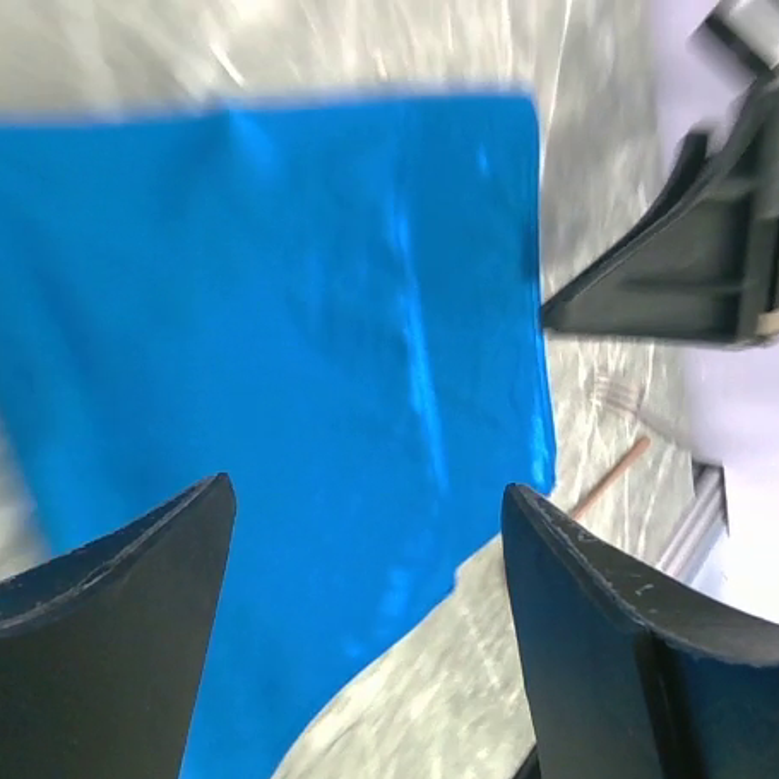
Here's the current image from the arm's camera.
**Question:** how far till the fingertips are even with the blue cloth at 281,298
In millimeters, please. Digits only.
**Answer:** 120

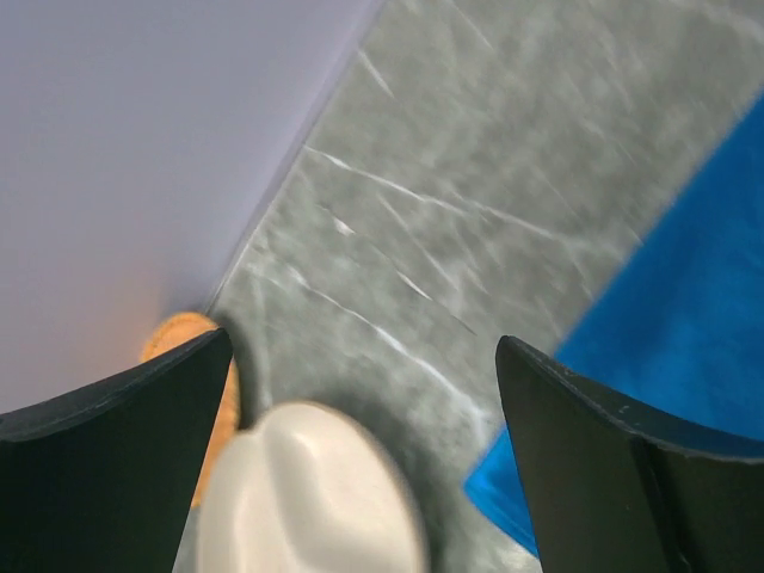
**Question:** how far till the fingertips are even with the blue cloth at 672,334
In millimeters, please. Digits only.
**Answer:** 46

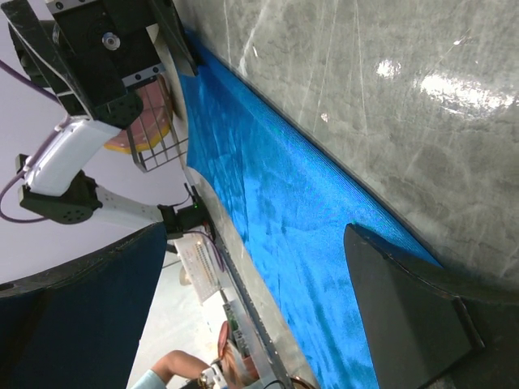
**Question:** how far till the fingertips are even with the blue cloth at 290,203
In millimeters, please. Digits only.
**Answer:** 49

